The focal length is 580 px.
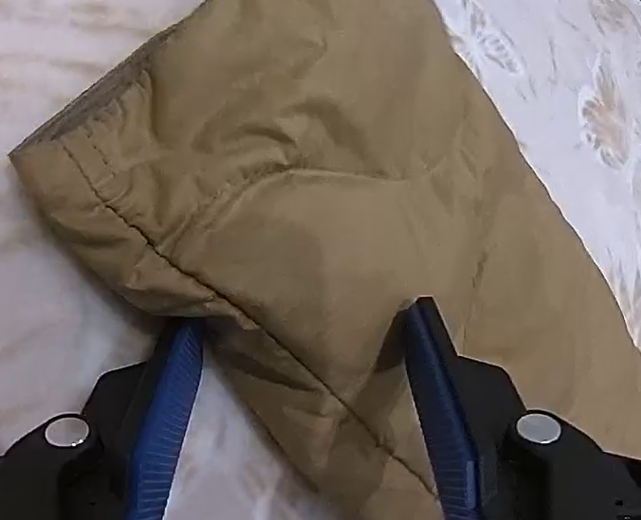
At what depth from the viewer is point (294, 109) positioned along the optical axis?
124mm

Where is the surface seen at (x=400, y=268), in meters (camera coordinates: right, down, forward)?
(0.018, 0.002, 0.131)

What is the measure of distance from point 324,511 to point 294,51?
0.110m

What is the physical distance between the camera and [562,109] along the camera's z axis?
0.286m

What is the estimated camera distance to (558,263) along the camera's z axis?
0.180m

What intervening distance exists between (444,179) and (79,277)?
0.095m

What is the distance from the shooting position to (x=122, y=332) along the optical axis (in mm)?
112

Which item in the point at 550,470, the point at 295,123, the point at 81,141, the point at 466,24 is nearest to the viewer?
the point at 550,470

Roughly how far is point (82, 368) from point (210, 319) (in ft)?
0.090

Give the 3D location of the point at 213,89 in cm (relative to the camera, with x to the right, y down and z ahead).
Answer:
(-2.2, -3.5, 11.7)

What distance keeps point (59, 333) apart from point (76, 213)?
2.3 centimetres

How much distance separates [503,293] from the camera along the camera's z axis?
0.164 m

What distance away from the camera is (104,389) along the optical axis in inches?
3.54

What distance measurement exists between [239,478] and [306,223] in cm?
5.8

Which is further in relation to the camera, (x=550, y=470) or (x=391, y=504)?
(x=391, y=504)

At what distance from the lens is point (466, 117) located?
0.165m

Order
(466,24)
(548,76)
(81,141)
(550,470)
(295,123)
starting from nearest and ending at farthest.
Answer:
1. (550,470)
2. (81,141)
3. (295,123)
4. (466,24)
5. (548,76)

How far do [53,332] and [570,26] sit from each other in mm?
347

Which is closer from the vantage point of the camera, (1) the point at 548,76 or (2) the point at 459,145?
(2) the point at 459,145

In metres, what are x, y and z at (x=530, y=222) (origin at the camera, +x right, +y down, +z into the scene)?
(0.065, -0.011, 0.175)

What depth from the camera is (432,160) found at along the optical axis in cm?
15.1

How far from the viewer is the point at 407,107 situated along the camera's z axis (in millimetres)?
147

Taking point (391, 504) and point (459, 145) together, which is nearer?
point (391, 504)
